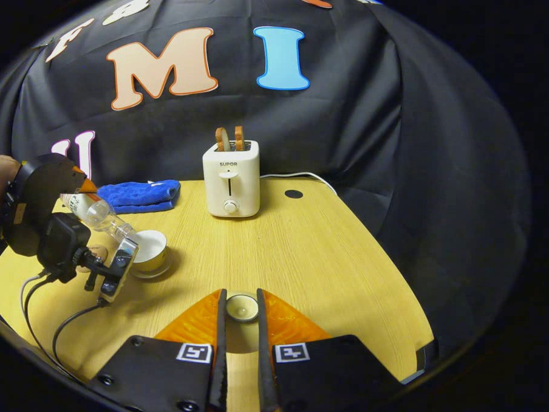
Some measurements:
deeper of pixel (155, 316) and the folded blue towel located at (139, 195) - The folded blue towel located at (139, 195).
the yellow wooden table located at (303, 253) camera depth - 347 millimetres.
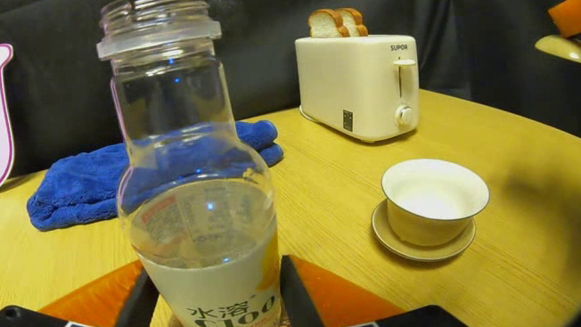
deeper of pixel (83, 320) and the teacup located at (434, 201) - The teacup located at (434, 201).
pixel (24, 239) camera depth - 195 millimetres.
